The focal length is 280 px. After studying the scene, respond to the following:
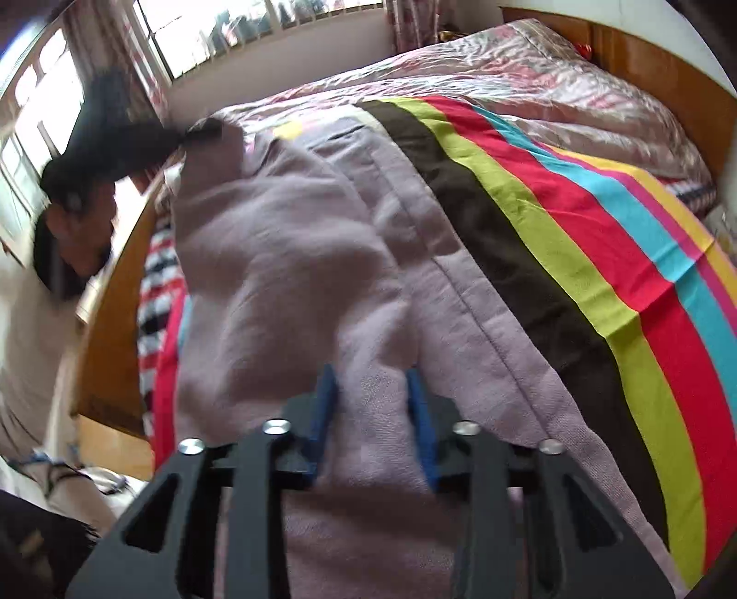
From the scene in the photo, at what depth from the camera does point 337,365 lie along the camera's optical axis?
0.408 ft

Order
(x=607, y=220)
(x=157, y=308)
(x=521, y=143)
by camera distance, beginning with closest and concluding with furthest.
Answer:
(x=607, y=220) → (x=521, y=143) → (x=157, y=308)

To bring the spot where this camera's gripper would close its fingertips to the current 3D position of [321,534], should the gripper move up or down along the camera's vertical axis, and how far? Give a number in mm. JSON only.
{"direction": "down", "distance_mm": 53}

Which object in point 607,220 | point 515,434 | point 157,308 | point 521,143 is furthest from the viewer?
point 157,308

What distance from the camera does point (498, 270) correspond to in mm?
155

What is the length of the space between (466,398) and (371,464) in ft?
0.18

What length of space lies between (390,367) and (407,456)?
0.04m

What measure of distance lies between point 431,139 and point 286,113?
84.9 centimetres

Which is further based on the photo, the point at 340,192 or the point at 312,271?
the point at 340,192

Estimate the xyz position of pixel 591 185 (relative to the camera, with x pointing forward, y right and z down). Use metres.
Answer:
(0.189, 0.206, -0.113)

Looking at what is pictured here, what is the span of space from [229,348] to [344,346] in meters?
0.06

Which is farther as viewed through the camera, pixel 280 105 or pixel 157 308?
pixel 280 105

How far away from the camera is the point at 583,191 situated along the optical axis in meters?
0.18

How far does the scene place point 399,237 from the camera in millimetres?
171

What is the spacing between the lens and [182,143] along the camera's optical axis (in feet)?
0.52

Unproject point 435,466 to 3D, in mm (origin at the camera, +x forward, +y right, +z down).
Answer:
(66, 17, 43)

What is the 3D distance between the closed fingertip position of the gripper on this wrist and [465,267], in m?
0.09

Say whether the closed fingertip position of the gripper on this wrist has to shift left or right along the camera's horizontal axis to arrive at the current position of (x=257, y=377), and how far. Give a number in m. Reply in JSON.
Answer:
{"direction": "left", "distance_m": 0.052}

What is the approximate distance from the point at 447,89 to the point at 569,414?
3.290 feet

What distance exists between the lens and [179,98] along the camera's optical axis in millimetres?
1186

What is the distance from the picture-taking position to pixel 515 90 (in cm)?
69.3

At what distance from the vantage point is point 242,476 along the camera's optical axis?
2.13 inches

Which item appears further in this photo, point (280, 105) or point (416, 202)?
point (280, 105)

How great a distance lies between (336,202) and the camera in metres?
0.17

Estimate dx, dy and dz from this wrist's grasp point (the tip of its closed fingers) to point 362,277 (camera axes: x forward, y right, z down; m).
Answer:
(0.016, -0.006, -0.051)

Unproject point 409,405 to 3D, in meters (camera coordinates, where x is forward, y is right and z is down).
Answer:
(0.101, 0.014, 0.037)

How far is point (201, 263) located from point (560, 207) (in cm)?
26.6
